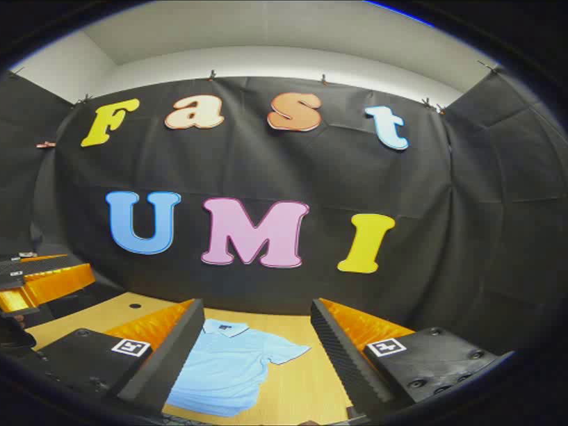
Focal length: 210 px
The distance between the lens and the surface at (x=354, y=192) is 30.5 in.
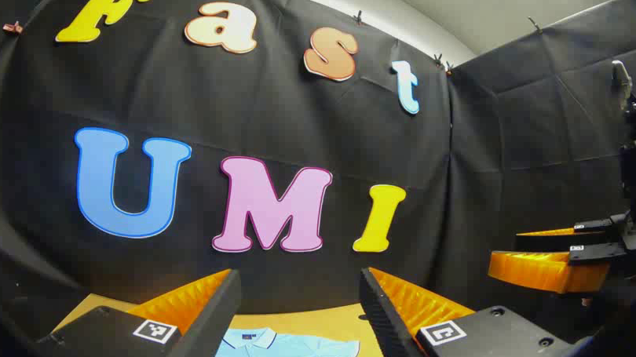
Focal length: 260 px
The distance between the lens and the surface at (x=316, y=23) is 32.3 in.
